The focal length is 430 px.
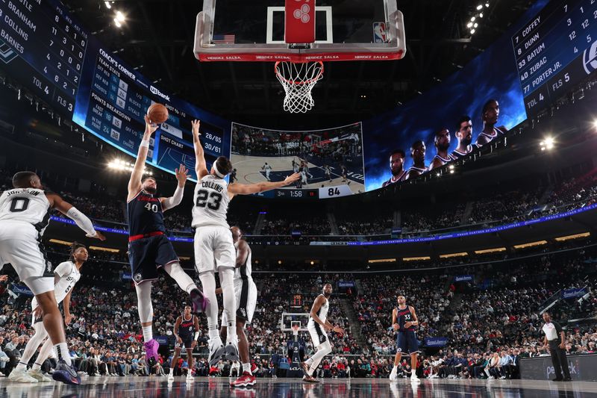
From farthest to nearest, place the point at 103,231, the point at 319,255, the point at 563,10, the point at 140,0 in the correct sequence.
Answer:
the point at 319,255, the point at 103,231, the point at 140,0, the point at 563,10

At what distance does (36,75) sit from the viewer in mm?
15984

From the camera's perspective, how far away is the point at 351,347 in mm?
23859

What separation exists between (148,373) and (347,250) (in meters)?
18.5

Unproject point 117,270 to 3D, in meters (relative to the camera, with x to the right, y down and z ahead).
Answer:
(-11.86, 4.69, 28.48)

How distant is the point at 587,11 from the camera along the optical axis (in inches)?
628

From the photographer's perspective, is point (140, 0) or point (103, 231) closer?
point (140, 0)

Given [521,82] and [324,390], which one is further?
[521,82]

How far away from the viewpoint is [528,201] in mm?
29094

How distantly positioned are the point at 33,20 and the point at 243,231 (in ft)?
66.4

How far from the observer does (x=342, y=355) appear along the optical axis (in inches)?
829

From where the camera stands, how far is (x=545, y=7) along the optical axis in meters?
18.1

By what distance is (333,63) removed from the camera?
2548 centimetres

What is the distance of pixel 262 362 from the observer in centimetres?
1972

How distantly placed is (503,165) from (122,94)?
25.6 m

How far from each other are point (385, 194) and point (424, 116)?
9349 millimetres

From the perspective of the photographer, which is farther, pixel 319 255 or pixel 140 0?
pixel 319 255

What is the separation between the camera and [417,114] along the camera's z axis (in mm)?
26328

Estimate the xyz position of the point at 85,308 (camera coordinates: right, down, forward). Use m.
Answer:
(-11.26, 5.76, 22.98)

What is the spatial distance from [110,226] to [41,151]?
677 cm

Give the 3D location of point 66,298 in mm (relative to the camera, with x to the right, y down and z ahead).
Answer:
(-4215, 1806, 7910)

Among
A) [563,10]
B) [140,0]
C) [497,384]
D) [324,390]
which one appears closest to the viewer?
[324,390]

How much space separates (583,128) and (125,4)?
2691 centimetres
